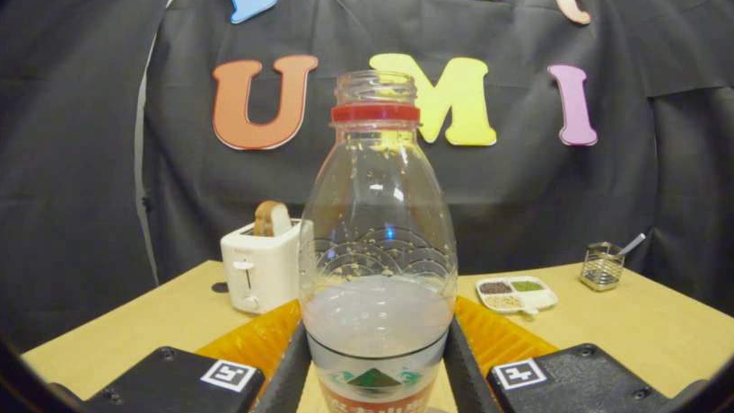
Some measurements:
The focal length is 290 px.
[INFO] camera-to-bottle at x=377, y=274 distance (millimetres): 93
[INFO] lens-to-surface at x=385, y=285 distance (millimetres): 93
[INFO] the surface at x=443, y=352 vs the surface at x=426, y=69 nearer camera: surface at x=443, y=352
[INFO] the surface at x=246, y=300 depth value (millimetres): 446
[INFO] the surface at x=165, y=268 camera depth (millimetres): 754
